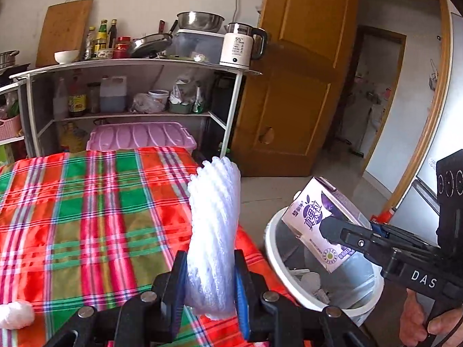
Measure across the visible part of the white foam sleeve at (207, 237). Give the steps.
Actual size ≈ 2.3 cm
Edges: (191, 237), (235, 238)
Size in the image = √((235 − 191)² + (238 − 237)²) = 44 px
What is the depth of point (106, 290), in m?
0.200
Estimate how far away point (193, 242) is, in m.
0.109
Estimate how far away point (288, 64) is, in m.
0.992
